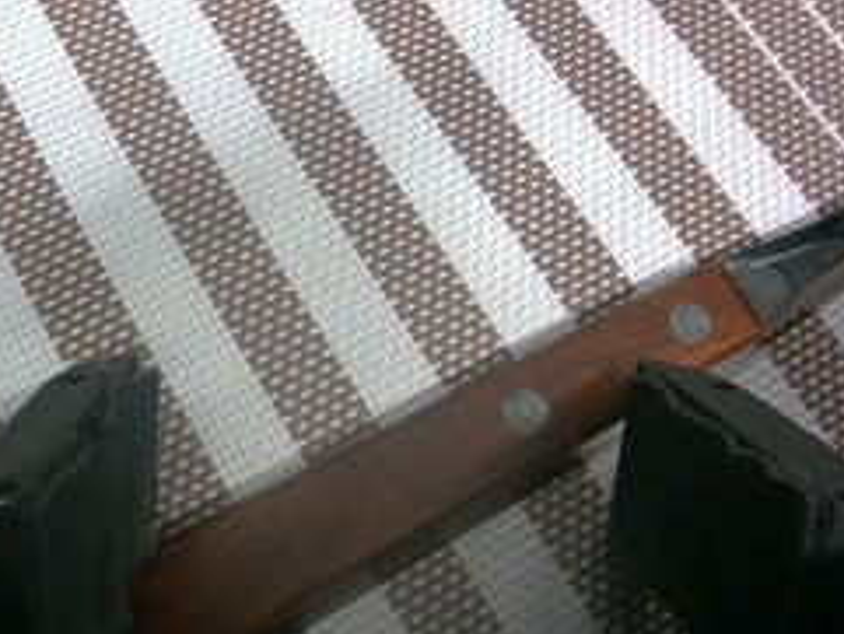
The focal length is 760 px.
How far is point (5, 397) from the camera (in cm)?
10.6
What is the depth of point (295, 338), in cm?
11.0
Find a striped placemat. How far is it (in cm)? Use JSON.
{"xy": [313, 180], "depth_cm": 11.7}
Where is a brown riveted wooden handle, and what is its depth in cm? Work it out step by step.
Pixel: (257, 565)
Edge pixels: (395, 426), (448, 521)
Size in the image = sqrt((448 - 395)**2 + (521 - 426)**2) = 109 px
Actual size ~ 1.3 cm
Depth = focal length * actual size / size in the image = 760 * 1.3 / 109 = 9.1 cm
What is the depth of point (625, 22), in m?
0.127
